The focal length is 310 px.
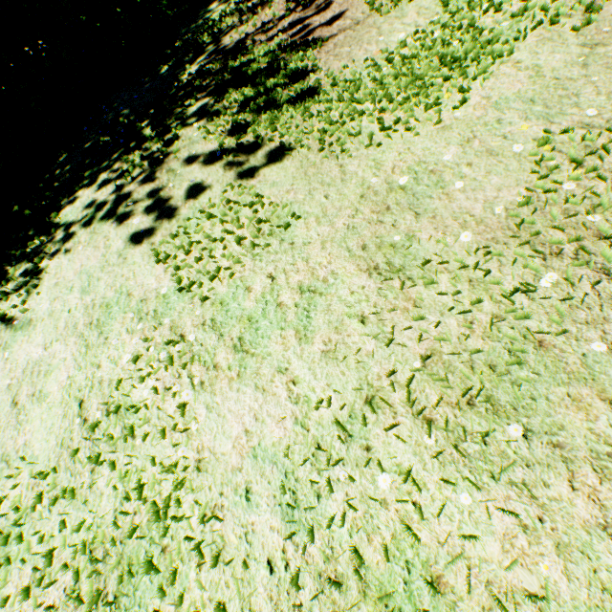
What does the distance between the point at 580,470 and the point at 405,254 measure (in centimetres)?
181

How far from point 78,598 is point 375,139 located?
5.06 m

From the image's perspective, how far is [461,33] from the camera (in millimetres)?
3771

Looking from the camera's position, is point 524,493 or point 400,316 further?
point 400,316

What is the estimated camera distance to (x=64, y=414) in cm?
323

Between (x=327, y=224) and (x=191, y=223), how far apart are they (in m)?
2.02

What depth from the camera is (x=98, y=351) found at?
350 cm

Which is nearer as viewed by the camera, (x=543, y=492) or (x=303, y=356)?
(x=543, y=492)

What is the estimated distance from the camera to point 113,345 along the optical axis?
346cm

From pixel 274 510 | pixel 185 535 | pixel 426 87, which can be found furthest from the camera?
pixel 426 87

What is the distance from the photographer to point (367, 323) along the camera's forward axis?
2.52 meters

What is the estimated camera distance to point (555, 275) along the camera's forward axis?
2082 millimetres

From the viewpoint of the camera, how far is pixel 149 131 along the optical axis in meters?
6.17

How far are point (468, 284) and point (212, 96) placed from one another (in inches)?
230

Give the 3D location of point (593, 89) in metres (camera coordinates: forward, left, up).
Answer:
(2.73, -2.57, 1.93)

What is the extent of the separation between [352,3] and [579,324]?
6.62 metres

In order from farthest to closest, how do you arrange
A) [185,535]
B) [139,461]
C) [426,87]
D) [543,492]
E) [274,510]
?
[426,87], [139,461], [185,535], [274,510], [543,492]

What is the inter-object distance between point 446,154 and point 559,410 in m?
2.50

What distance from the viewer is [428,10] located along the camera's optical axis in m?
4.35

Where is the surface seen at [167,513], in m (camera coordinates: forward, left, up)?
(2.42, 1.09, -1.64)

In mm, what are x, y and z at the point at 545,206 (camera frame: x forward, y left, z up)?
(2414, -1890, 788)

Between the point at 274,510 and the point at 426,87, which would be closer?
the point at 274,510

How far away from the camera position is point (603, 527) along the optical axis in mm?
1467
